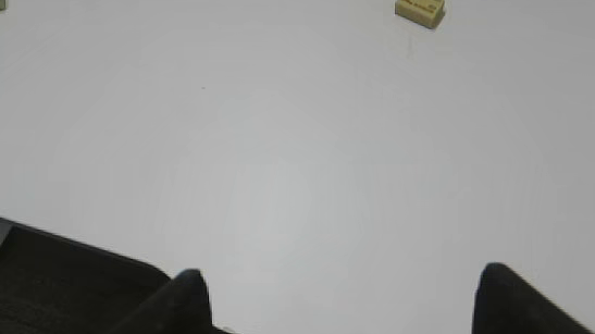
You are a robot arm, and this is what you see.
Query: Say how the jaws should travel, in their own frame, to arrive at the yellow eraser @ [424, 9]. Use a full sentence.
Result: The TCP reaches the yellow eraser @ [424, 9] after a tool-frame translation of 2.5 in right, 1.4 in up and 12.3 in forward.
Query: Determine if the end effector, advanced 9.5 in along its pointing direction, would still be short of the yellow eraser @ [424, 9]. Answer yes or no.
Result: yes
